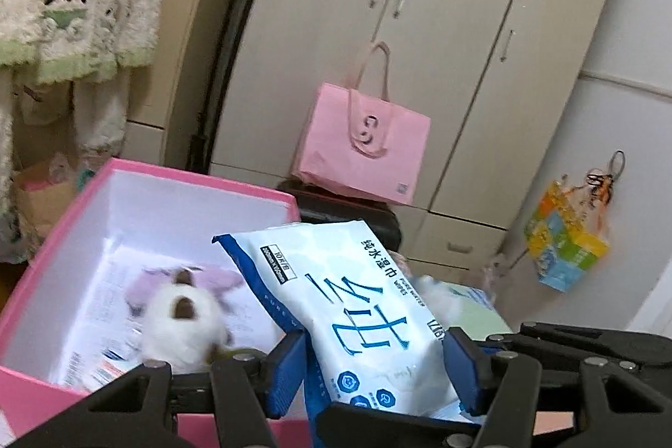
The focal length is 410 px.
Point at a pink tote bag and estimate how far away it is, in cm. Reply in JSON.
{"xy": [361, 147], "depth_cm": 105.0}
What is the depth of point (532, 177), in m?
1.366
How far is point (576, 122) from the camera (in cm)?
122.6
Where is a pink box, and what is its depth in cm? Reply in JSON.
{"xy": [169, 211], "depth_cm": 40.1}
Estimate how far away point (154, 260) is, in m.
0.412
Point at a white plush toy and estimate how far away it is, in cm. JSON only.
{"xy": [184, 323], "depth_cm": 27.7}
